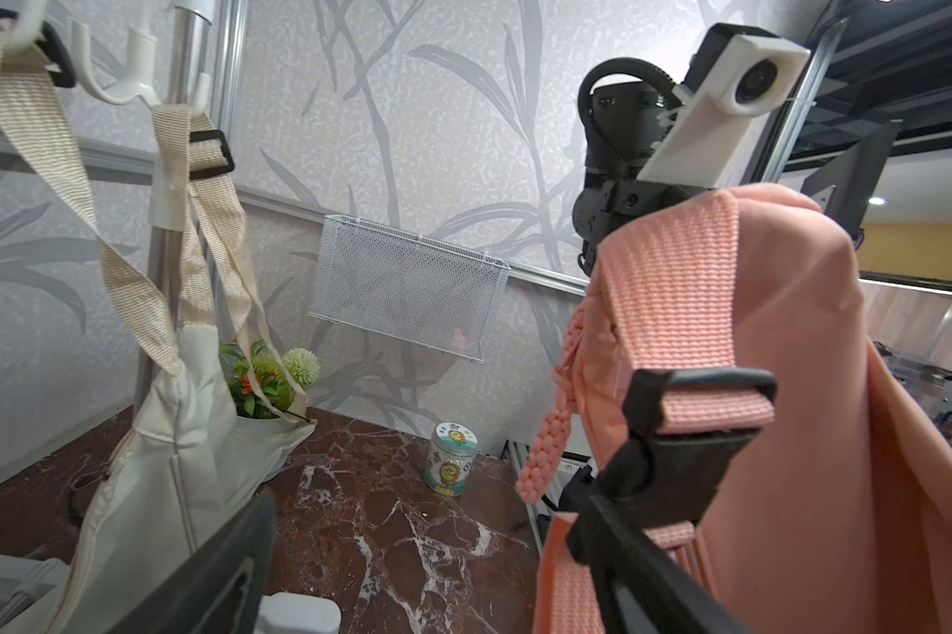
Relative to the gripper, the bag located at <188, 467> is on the left.
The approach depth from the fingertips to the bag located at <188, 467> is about 118 mm.
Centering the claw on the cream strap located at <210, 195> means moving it 162 mm to the left and 34 mm up.
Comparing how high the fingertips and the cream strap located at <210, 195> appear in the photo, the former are lower.
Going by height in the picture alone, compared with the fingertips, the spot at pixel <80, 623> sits lower.
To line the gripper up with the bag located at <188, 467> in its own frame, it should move 167 mm to the left and 121 mm down.
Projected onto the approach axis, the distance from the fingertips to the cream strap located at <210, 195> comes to 216 mm.
